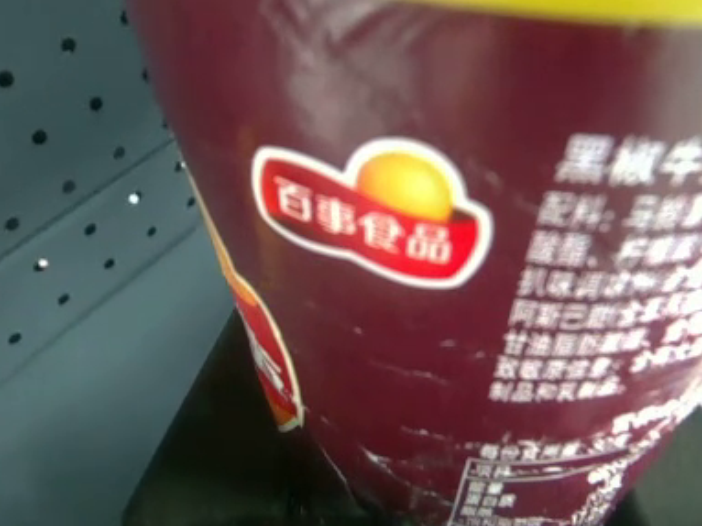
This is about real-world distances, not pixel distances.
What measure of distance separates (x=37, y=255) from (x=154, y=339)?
0.195ft

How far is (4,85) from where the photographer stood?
199mm

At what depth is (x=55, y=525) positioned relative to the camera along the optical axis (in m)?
0.224

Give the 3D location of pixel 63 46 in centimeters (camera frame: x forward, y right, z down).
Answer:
(21.1, -10.0, -7.5)

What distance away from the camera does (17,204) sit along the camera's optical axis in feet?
0.724

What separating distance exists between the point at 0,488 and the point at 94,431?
0.121 ft

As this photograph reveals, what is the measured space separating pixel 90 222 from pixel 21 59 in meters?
0.073

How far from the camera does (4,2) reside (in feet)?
0.607

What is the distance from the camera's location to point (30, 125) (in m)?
0.210

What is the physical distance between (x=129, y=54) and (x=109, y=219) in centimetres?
7.0

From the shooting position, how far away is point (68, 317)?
264mm

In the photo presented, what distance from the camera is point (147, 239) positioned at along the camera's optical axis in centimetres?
28.1

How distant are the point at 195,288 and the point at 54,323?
61 mm

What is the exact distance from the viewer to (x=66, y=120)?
22.1 centimetres

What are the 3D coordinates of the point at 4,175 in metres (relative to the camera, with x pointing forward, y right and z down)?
(0.212, -0.121, -0.031)

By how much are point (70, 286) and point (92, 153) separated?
0.060 m

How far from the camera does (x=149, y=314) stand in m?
0.274

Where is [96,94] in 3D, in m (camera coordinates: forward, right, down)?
(0.225, -0.095, -0.063)
